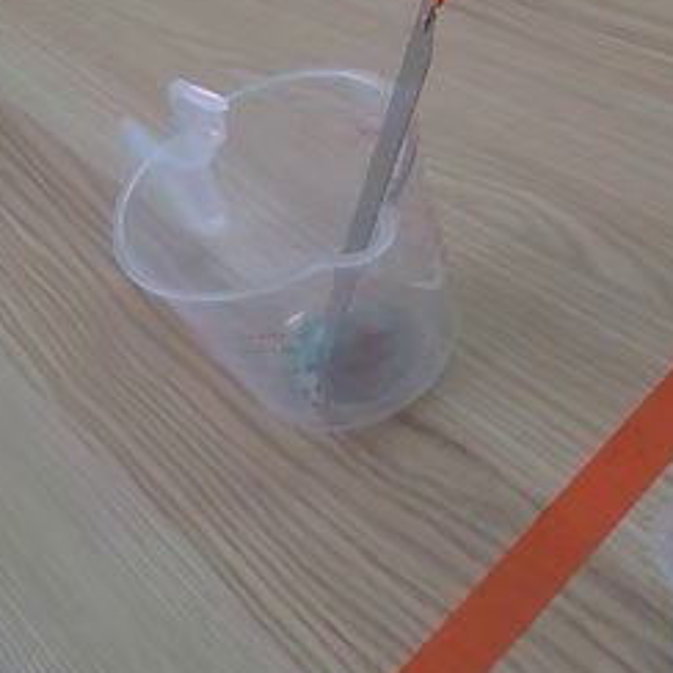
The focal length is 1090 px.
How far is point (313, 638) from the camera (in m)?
0.31
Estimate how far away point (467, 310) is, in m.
0.38
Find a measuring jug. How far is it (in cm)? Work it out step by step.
Position in the image: (230, 224)
Edge pixels: (267, 82), (295, 423)
Apparent span = √((295 - 267)² + (423 - 82)²) = 342 px
Physical span ≈ 10.9 cm
Depth = focal length · physical span / apparent span = 1090 · 10.9 / 342 = 34.7 cm
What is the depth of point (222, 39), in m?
0.54
